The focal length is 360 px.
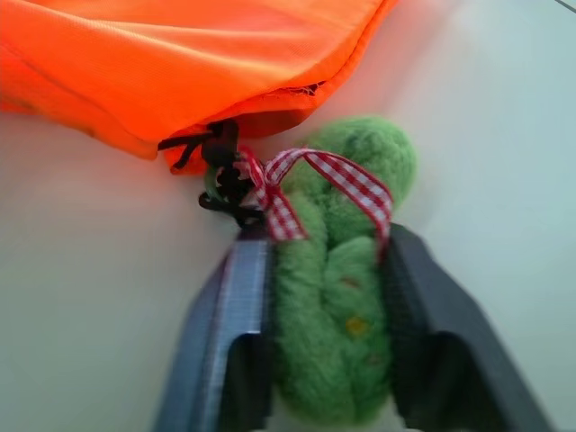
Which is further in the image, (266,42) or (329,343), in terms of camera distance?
(266,42)

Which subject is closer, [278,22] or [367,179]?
[367,179]

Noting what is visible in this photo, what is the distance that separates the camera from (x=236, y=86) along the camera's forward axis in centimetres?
9.1

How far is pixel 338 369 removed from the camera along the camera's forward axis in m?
0.07

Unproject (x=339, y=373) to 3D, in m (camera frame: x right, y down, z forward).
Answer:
(0.010, 0.030, 0.068)

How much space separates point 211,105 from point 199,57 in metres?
0.01

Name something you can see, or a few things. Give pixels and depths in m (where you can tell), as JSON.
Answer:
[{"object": "red-and-white checked ribbon", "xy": [287, 217], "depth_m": 0.083}, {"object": "fuzzy green ring", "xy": [346, 298]}]

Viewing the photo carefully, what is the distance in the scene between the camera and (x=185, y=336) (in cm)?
6.3

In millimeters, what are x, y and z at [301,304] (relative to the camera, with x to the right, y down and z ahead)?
(3, 18, 72)

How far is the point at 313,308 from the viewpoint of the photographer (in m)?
0.07

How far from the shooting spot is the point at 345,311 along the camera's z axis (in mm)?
72

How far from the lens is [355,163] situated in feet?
0.29

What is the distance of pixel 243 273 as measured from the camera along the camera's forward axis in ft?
0.22

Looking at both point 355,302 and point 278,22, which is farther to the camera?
point 278,22

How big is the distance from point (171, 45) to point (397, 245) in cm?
7.6

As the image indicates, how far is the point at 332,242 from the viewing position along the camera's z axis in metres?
0.08

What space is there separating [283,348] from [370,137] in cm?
5.7

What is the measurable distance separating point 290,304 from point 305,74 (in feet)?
0.21
